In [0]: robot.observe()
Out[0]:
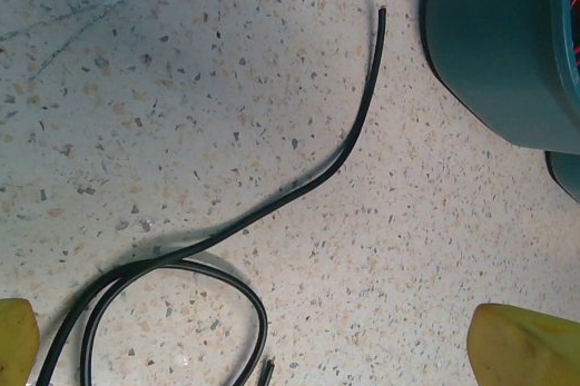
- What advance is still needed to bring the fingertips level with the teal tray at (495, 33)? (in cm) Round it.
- Roughly 11 cm ahead of the tips.
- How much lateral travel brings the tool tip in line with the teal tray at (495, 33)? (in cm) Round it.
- Something like 10 cm to the right.
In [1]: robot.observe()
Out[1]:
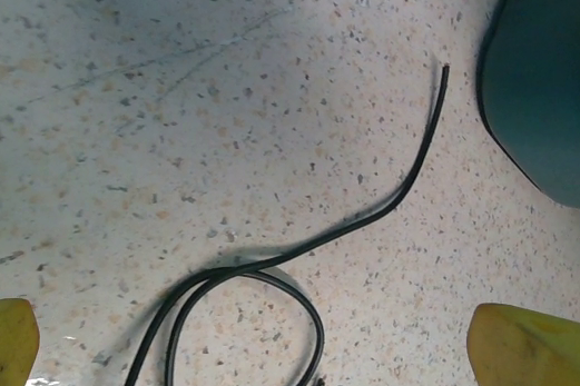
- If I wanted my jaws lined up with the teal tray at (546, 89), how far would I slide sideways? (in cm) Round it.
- For the teal tray at (546, 89): 13 cm to the right.
